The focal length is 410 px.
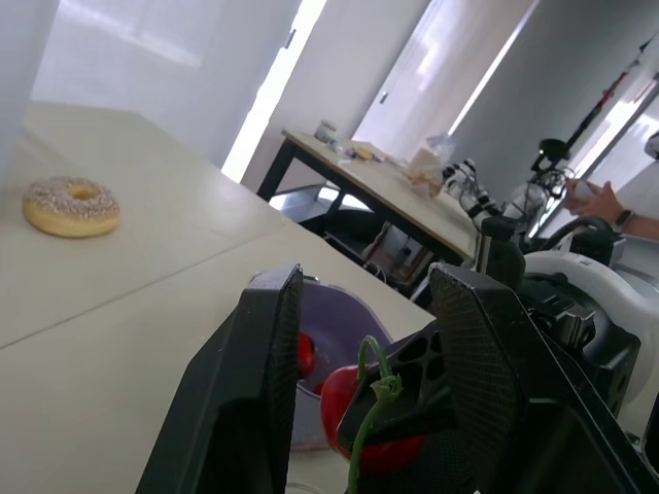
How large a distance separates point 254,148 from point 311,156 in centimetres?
20.2

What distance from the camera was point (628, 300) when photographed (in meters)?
0.135

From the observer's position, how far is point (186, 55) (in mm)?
951

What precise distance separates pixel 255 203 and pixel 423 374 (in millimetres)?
639

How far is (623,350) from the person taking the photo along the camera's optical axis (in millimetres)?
125

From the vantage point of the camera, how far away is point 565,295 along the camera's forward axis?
0.139 m

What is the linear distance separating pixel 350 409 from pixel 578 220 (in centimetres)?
13.0

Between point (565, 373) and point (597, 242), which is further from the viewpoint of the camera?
point (597, 242)

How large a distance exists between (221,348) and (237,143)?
1385 millimetres

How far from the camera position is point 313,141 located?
1.443m

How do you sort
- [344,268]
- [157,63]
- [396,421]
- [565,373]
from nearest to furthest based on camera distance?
[565,373]
[396,421]
[344,268]
[157,63]

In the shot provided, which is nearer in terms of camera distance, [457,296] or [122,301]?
[457,296]

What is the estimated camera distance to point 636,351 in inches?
5.04

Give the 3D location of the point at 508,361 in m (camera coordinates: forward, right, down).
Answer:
(0.061, 0.027, 0.018)

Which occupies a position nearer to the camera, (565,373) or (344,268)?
(565,373)

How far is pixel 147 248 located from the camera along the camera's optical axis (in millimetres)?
442

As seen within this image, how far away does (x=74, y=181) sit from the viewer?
0.411 m

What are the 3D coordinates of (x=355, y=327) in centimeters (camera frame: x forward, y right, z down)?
(42.7, 2.7, 8.6)

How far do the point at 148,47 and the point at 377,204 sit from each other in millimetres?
759

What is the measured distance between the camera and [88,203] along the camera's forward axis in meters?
0.405

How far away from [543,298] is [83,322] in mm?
329

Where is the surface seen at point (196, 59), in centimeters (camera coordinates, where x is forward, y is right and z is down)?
(98.3, -32.8, -45.8)

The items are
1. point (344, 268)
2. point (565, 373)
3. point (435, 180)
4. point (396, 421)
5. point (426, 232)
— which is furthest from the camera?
point (435, 180)
